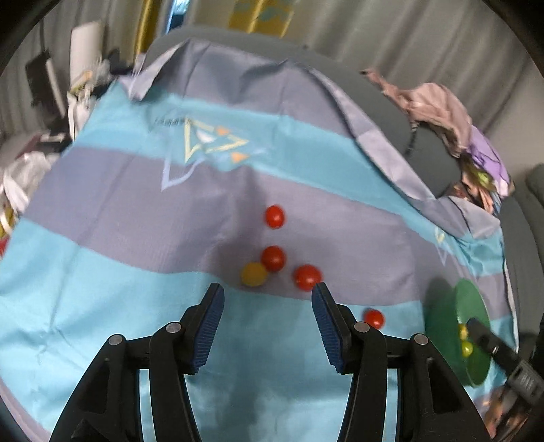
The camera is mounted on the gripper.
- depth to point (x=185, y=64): 330 mm
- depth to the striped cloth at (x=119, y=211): 207 mm
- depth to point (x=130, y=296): 164 mm
